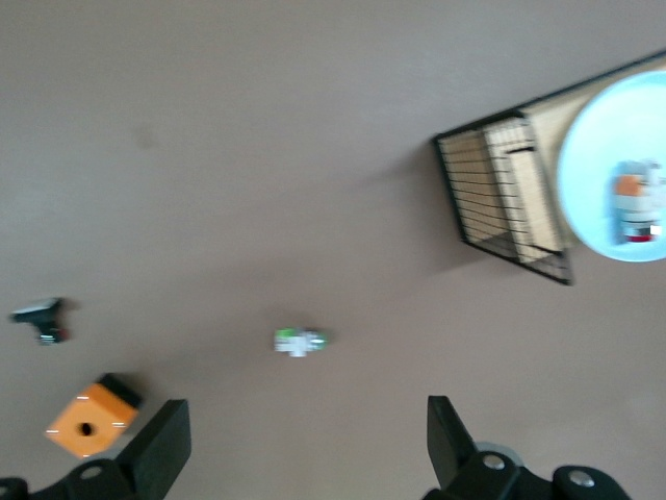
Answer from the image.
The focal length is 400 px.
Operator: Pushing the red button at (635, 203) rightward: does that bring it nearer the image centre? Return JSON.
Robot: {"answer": "no"}
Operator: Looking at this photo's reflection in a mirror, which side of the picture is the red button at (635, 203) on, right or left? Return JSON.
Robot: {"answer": "left"}
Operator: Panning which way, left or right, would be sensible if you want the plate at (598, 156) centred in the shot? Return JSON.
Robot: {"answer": "right"}
